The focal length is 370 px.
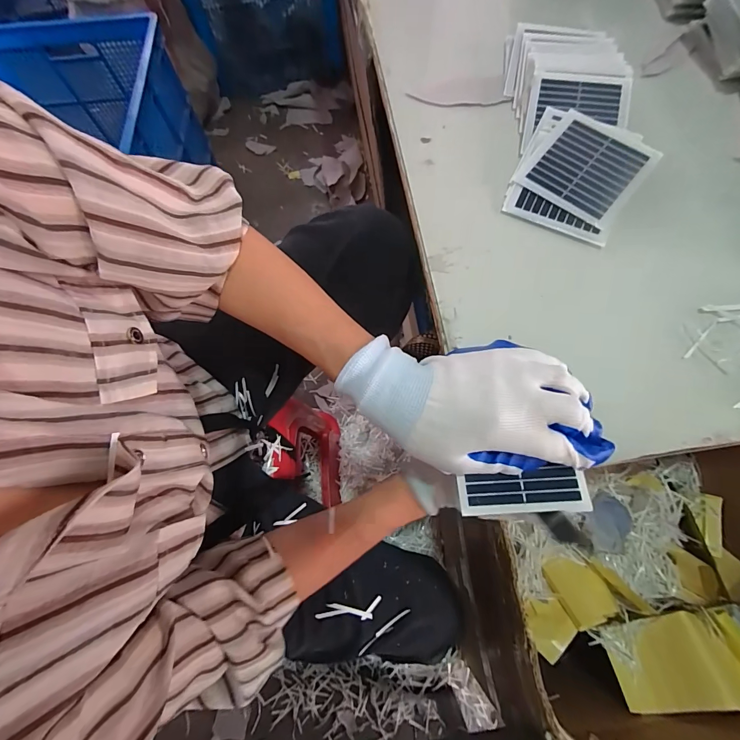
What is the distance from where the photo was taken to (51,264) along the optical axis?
19.8 centimetres

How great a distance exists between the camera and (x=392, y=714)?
2.741 feet

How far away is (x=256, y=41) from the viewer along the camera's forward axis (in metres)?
1.44

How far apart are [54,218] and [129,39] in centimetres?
124.8

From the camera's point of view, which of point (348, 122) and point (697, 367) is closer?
point (697, 367)

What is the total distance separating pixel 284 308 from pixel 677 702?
30.92 inches

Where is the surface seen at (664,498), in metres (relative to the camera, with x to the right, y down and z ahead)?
(0.550, 0.241, 0.690)

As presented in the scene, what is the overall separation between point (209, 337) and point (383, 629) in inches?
15.27

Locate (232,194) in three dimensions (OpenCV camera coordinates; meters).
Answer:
(-0.102, -0.131, 0.276)

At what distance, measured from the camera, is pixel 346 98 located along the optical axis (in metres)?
1.50

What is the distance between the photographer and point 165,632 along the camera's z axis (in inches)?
9.83

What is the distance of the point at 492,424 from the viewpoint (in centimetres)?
22.5

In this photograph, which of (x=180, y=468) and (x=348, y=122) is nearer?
(x=180, y=468)

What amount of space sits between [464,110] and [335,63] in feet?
4.65

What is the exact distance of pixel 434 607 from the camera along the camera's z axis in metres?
0.43

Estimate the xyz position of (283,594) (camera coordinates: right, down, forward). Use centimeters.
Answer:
(-7.3, 19.1, 31.4)

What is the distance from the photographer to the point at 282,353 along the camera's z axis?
440 mm

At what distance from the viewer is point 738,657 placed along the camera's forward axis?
1.896 feet

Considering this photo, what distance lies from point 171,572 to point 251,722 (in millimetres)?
920

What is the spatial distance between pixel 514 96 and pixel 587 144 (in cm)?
10.9

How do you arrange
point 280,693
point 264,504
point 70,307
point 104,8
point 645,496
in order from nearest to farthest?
1. point 70,307
2. point 264,504
3. point 645,496
4. point 280,693
5. point 104,8

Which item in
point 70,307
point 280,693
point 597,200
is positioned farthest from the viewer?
point 280,693

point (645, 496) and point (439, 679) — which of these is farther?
point (439, 679)
